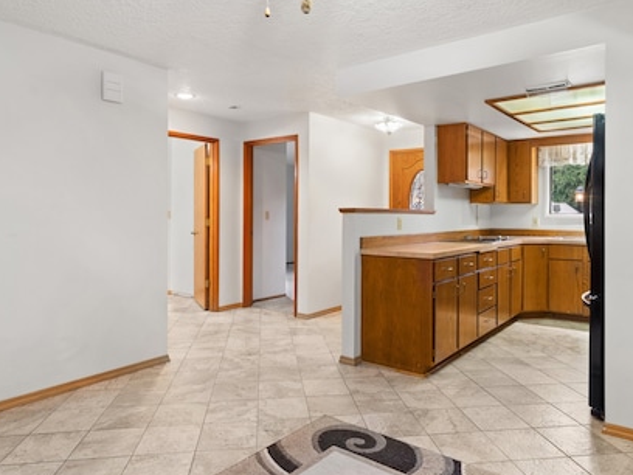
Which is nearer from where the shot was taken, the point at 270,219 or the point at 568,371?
the point at 568,371

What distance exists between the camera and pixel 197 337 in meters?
4.36

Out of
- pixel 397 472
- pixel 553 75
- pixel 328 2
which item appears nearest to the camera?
pixel 397 472

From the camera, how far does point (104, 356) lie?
328 centimetres

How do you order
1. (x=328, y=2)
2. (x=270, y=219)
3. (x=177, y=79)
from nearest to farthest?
(x=328, y=2) < (x=177, y=79) < (x=270, y=219)

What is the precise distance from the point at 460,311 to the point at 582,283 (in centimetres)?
208

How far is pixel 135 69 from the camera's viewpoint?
341 cm

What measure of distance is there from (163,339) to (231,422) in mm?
1345

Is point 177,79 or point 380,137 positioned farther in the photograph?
point 380,137

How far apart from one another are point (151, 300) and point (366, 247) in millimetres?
1738

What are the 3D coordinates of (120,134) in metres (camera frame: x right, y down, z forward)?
(-1.42, -0.75, 3.32)

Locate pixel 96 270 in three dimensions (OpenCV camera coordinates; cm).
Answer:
(-153, 23, 322)

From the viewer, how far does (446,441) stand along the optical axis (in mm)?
2324

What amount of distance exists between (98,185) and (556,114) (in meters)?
3.86

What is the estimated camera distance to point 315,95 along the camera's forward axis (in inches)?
171

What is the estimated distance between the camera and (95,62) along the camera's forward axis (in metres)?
3.17

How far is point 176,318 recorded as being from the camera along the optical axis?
5107 mm

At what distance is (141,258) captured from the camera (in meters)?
3.51

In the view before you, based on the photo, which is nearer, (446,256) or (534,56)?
(534,56)

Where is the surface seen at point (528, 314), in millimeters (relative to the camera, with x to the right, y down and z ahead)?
(2407, 867, 5109)

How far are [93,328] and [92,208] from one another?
83 centimetres

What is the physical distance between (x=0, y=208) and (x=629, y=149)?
3.56m

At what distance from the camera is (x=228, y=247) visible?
5.53 metres
